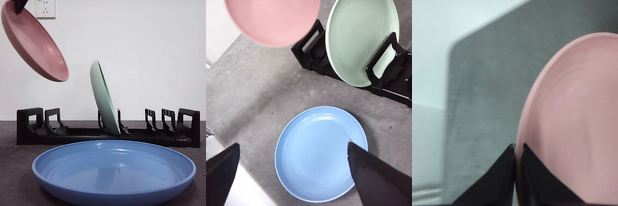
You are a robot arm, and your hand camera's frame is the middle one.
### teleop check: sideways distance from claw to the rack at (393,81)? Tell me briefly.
Roughly 8.3 inches to the right.

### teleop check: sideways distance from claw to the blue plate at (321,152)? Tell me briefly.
Roughly 2.3 inches to the right.

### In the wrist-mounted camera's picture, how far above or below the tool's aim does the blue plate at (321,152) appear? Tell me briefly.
Looks like 6.8 inches down.

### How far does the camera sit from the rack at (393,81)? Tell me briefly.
16.3 inches, roughly.

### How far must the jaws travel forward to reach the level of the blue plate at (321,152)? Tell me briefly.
9.3 inches ahead.

